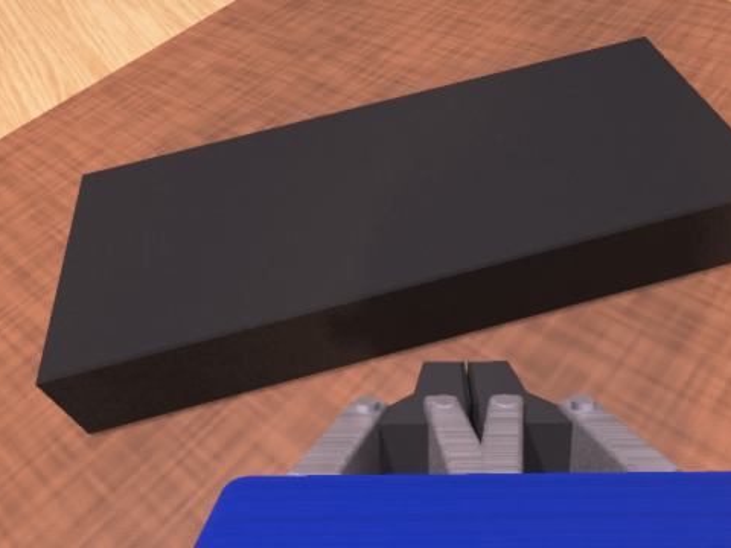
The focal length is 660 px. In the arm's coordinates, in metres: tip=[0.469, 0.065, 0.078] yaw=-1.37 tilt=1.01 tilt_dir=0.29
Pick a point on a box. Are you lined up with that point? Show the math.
Box: pixel (393, 230)
Going straight down, the gripper lands at: (470, 435)
Gap right in the image ~ -0.016 m
Gap up in the image ~ 0.050 m
Image right, in the arm's axes = (cos(yaw), sin(yaw)) = (cos(-1.37), sin(-1.37)) = (0.199, -0.980)
Image up, in the arm's axes = (-sin(yaw), cos(yaw)) = (0.980, 0.199)
Move = gap right * image right + gap up * image up = -0.016 * (0.199, -0.980) + 0.050 * (0.980, 0.199) = (0.046, 0.026) m
Goal = tip + move = (0.469, 0.065) + (0.046, 0.026) = (0.515, 0.091) m
Length of the move = sqrt(0.046**2 + 0.026**2) = 0.053 m
Lined up (within 0.02 m)? 0.053 >= 0.02, so no
